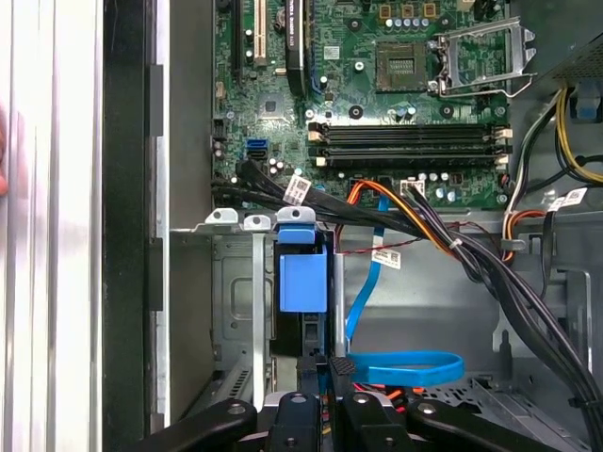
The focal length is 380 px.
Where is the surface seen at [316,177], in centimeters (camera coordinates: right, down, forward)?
(1.4, -4.5, 31.4)

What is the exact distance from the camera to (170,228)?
0.550 feet

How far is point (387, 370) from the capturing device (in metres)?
0.16

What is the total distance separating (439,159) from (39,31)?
38.2 centimetres

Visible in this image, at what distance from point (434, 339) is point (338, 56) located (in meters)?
0.26

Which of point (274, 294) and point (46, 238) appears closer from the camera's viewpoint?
point (274, 294)

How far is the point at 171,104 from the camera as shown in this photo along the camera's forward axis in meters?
0.17

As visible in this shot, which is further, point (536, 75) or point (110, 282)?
point (536, 75)

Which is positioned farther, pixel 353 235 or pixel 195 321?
pixel 353 235

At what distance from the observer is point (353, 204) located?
0.25 metres

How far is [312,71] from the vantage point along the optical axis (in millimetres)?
303

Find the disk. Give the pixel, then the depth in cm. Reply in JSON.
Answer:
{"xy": [301, 282], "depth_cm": 17.2}

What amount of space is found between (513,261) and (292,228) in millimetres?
201

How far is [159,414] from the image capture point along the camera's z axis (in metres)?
0.16

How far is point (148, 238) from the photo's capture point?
162 mm

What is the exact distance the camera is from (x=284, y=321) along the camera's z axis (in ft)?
0.58

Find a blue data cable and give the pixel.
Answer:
(405, 363)

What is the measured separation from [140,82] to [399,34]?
240mm

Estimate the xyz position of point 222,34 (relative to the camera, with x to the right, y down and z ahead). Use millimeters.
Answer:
(-67, -170, 320)
